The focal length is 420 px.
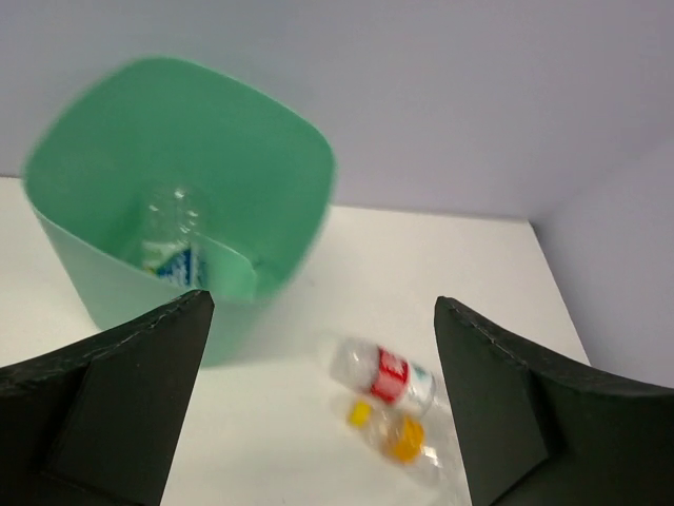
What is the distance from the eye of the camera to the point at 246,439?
48.2 centimetres

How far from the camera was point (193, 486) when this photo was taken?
1.444 feet

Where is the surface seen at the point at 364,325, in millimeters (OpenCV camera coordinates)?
(41, 101, 614)

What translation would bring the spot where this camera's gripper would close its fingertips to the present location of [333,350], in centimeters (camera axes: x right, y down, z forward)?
(0.1, 11.4, 42.7)

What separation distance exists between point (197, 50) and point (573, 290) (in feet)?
2.646

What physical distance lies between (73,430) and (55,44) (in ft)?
1.412

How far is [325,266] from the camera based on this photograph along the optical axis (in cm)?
63.7

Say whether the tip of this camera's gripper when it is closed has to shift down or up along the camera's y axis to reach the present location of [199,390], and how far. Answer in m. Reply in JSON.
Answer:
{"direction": "down", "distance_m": 0.141}

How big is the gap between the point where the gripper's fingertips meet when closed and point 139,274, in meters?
0.167

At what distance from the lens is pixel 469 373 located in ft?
0.360

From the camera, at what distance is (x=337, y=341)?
585 mm

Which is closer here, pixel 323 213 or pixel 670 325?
pixel 323 213

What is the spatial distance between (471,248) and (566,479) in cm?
75.0

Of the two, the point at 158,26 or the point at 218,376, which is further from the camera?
the point at 218,376

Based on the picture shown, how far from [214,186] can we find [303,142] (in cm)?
14.1

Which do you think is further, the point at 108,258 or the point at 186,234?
the point at 186,234

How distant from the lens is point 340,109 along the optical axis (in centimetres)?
50.8

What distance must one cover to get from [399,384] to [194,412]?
9.83 inches

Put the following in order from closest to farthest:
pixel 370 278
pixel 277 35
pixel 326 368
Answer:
pixel 277 35 < pixel 326 368 < pixel 370 278

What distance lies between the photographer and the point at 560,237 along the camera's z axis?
0.866m

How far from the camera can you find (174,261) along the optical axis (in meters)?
0.470

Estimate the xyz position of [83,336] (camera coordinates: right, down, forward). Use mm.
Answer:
(-288, 91, 466)

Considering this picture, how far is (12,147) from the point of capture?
474 mm

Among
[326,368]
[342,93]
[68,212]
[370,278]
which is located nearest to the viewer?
[68,212]

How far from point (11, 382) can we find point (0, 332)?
48.6cm

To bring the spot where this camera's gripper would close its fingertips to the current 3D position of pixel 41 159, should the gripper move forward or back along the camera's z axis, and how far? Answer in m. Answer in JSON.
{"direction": "forward", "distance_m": 0.133}

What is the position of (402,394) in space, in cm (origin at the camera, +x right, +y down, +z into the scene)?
(8.4, 17.5, 52.5)
